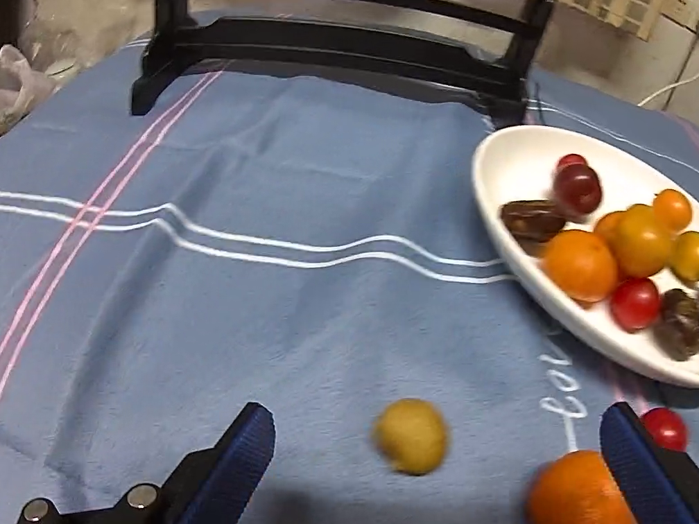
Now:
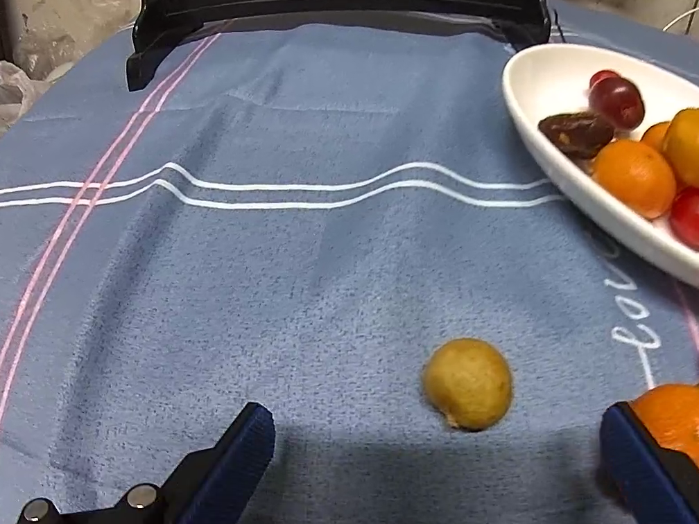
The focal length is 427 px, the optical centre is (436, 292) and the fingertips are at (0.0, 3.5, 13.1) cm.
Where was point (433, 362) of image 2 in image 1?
[383, 415]
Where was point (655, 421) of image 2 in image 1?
[566, 482]
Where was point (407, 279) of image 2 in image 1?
[368, 341]
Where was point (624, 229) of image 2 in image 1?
[562, 314]
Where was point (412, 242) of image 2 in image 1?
[376, 308]
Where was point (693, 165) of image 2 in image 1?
[636, 257]
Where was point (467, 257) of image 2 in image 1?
[422, 326]
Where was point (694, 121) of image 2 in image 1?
[641, 217]
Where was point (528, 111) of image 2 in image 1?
[492, 195]
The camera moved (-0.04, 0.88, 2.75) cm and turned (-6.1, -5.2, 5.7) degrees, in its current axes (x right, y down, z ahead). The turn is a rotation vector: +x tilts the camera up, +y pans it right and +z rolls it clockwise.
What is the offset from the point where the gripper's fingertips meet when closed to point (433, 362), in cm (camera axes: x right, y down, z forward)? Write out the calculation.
Match in image 1: (383, 415)
Lens distortion: small
Corrected for the turn = (383, 415) rotated by (6.1, 5.2, -5.7) degrees = (433, 369)
Disparity in y = 369 - 362 = 7 px, too small to triangulate
Depth ≈ 13.3 cm
Right of the camera = (x - centre x) * depth / focal length = (433 - 436) * 13.3 / 427 = -0.1 cm
Down from the camera = (y - centre y) * depth / focal length = (362 - 292) * 13.3 / 427 = 2.2 cm
From the fingertips = (right, down, depth) - fingertips = (-0.1, 2.2, 13.3) - (0.0, 3.5, 13.1) = (-0.1, -1.3, 0.2) cm
Would the fingertips close on that exact spot? maybe
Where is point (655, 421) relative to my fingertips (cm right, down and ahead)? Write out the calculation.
Match in image 1: (566, 482)
Lens distortion: too large to triangulate
Depth ≈ 11.5 cm
Right of the camera ≈ 6.8 cm
Down from the camera ≈ 4.0 cm
From the fingertips = (right, down, depth) - fingertips = (6.8, 4.0, 11.5) - (0.0, 3.5, 13.1) = (6.8, 0.5, -1.6) cm
Would the fingertips close on that exact spot? no
